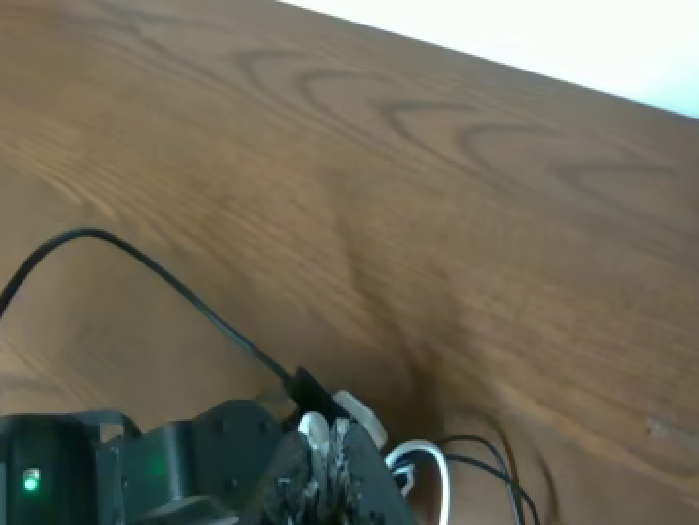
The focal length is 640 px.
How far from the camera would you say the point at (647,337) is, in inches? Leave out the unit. 22.2
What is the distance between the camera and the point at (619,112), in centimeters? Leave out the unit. 66.0
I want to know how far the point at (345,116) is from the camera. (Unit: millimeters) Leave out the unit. 713
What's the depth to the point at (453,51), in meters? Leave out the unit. 0.728
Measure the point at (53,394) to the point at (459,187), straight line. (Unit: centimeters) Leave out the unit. 46.2
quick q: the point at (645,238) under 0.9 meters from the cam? Yes.
